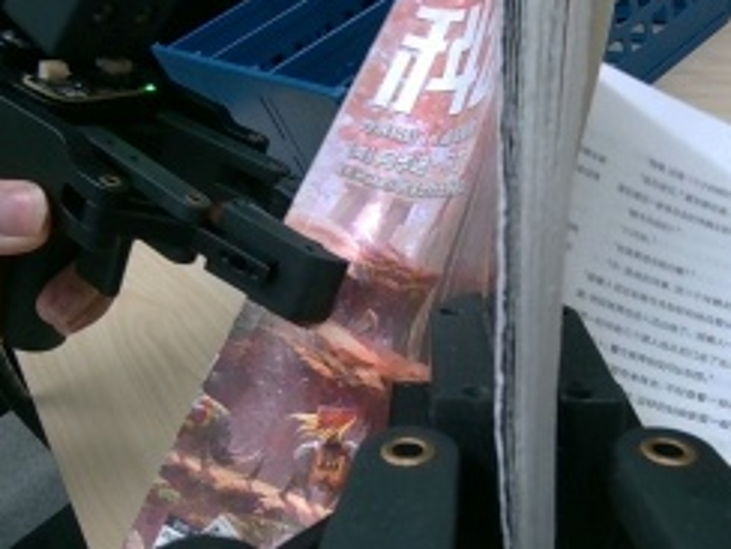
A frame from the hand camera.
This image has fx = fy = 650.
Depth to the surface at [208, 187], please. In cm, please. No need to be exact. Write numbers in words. Twenty-four centimetres
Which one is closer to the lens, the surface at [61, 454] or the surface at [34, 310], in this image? The surface at [34, 310]
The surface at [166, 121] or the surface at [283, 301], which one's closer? The surface at [283, 301]
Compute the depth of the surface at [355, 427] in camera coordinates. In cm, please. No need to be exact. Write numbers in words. Eighteen centimetres
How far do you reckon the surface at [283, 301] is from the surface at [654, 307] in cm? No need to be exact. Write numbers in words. Thirteen centimetres
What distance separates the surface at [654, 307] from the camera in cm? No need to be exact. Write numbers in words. Twenty-two centimetres
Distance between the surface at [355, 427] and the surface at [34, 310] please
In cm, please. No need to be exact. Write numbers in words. Thirteen centimetres
